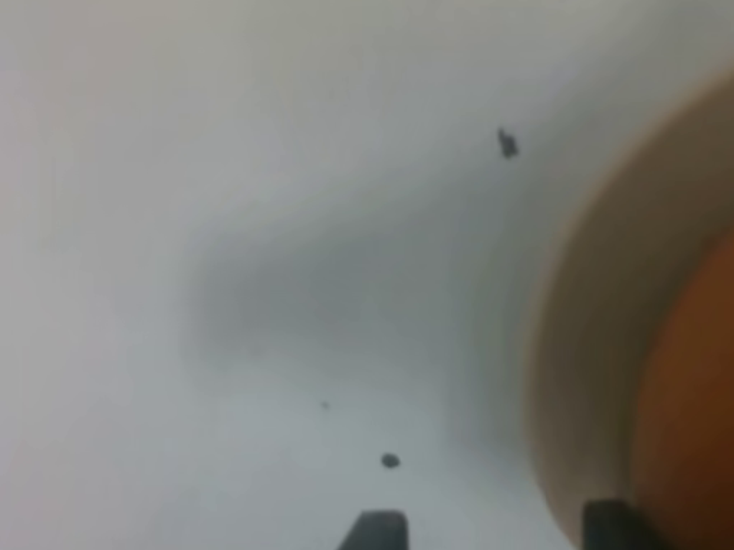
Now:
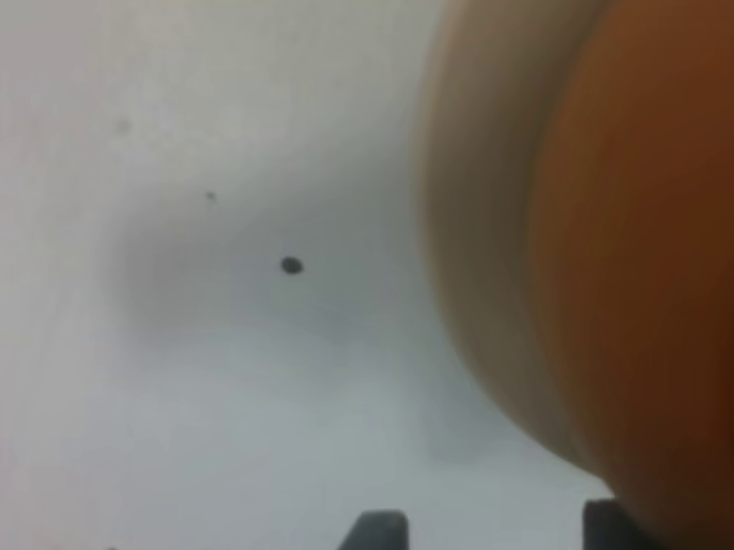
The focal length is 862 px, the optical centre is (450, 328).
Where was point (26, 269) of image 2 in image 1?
[156, 462]
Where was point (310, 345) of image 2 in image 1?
hidden
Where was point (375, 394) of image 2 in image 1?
out of view
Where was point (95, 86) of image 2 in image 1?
[223, 319]
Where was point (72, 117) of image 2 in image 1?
[203, 342]
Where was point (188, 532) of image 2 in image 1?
out of view
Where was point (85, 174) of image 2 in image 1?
[210, 387]
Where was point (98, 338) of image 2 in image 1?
[211, 519]
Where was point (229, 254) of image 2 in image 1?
[325, 451]
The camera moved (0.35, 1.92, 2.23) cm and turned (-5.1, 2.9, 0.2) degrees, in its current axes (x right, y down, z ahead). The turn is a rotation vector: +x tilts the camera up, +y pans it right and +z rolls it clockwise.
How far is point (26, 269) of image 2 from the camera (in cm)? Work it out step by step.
Same point in image 1: (156, 462)
Lens distortion: small
Without the rotation = (156, 462) rotated by (5.1, -2.9, -0.2) degrees = (110, 387)
Parallax in y = 387 - 269 = 118 px
Pixels from centre = 387 - 328 = 59 px
Depth = (focal length * move down - pixels from centre * move ahead) / parallax = (862 * 1.92 - 59 * 2.23) / 118 = (1655.04 - 131.57) / 118 = 1523.47 / 118 = 12.9 cm
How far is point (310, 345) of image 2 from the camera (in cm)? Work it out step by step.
Same point in image 1: hidden, so can't triangulate
Depth: about 13.7 cm
